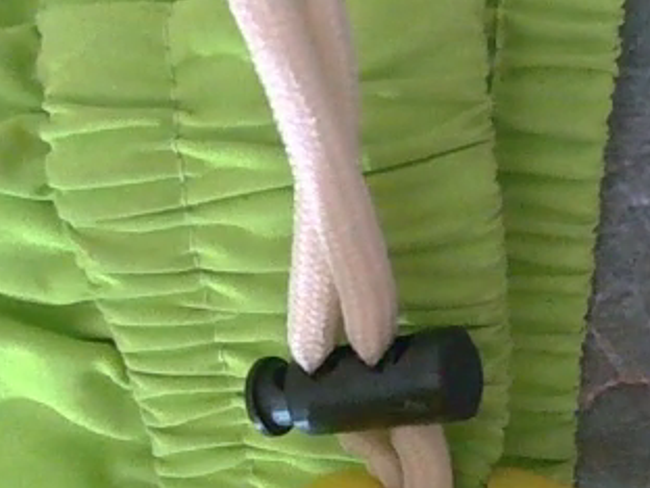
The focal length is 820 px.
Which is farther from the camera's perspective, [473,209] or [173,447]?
[173,447]

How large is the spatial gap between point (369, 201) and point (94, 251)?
38mm

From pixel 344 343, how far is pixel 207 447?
0.03 meters

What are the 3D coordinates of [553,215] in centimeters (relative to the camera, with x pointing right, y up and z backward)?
(2.7, 0.3, -9.3)

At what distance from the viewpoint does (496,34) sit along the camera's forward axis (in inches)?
3.52

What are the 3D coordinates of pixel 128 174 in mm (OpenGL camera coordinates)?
(-23, 8, -101)

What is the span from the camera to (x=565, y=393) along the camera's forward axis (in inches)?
3.80

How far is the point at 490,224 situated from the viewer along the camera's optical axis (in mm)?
86

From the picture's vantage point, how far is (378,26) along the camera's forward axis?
0.09 meters

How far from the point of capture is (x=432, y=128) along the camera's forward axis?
8.5 centimetres

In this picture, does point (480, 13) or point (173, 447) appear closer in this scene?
point (480, 13)

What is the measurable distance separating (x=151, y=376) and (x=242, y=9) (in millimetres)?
49

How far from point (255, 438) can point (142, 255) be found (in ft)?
0.09

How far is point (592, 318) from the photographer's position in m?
0.10

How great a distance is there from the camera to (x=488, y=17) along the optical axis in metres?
0.09

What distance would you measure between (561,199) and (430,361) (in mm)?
26

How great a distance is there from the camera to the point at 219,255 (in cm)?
9.8

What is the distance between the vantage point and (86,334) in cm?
11.8

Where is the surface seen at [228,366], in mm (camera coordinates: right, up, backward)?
(-11, -15, -102)

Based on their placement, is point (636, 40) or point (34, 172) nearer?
point (636, 40)
